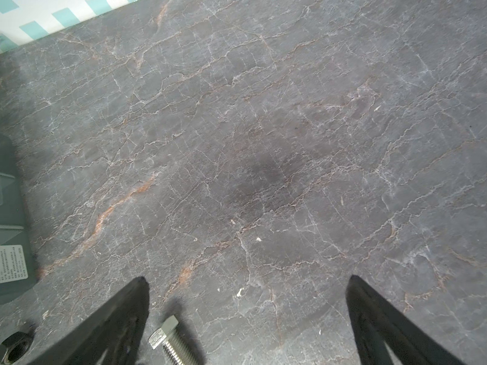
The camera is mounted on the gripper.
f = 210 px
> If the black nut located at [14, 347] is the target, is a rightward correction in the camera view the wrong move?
yes
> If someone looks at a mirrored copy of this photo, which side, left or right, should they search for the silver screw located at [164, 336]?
right
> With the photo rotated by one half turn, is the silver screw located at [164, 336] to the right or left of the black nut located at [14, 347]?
left
